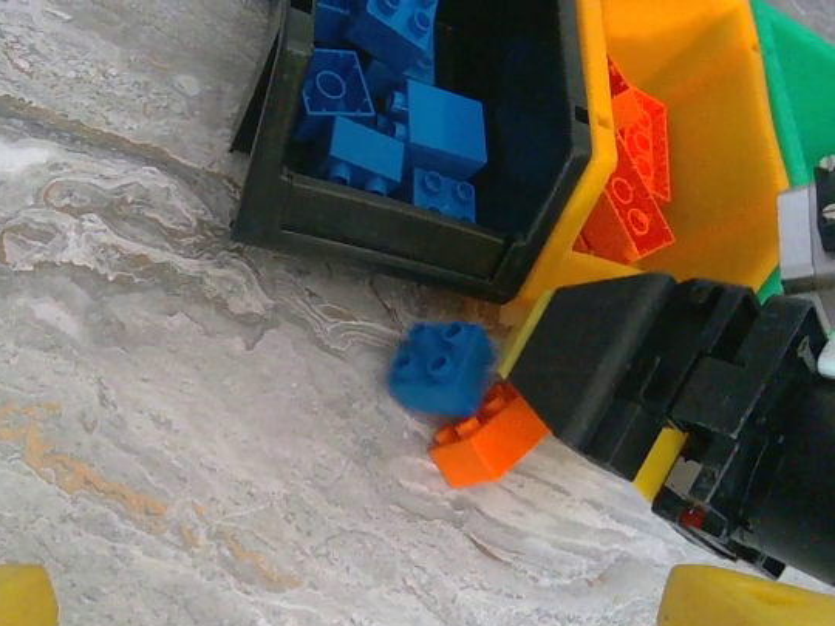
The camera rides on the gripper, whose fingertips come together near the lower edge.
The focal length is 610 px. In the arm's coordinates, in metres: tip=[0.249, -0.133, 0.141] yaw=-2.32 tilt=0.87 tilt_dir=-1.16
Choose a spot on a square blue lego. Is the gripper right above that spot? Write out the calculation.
Square blue lego: pixel (441, 367)
Going straight down, the gripper lands at: (196, 587)
Offset right in the picture ≈ 0.077 m
Offset up in the picture ≈ 0.077 m
Picture right, in the arm's axes = (cos(yaw), sin(yaw)) = (cos(-2.32), sin(-2.32)) = (-0.681, -0.732)
Picture up, in the arm's axes = (-sin(yaw), cos(yaw)) = (0.732, -0.681)
Move = offset right × picture right + offset up × picture up = 0.077 × (-0.681, -0.732) + 0.077 × (0.732, -0.681) = (0.004, -0.109) m
New position = tip + move = (0.249, -0.133) + (0.004, -0.109) = (0.253, -0.242) m
Distance to move = √(0.004² + (-0.109)²) = 0.109 m
Lined up (within 0.02 m)? 0.109 ≥ 0.02, so no
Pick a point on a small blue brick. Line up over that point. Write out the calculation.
Small blue brick: pixel (441, 193)
Going straight down, the gripper lands at: (196, 587)
Offset right in the picture ≈ 0.088 m
Offset up in the picture ≈ 0.162 m
Picture right, in the arm's axes = (cos(yaw), sin(yaw)) = (cos(-2.32), sin(-2.32)) = (-0.681, -0.732)
Picture up, in the arm's axes = (-sin(yaw), cos(yaw)) = (0.732, -0.681)
Move = offset right × picture right + offset up × picture up = 0.088 × (-0.681, -0.732) + 0.162 × (0.732, -0.681) = (0.059, -0.175) m
New position = tip + move = (0.249, -0.133) + (0.059, -0.175) = (0.308, -0.308) m
Distance to move = √(0.059² + (-0.175)²) = 0.185 m
Already lined up (within 0.02 m)? 0.185 ≥ 0.02, so no
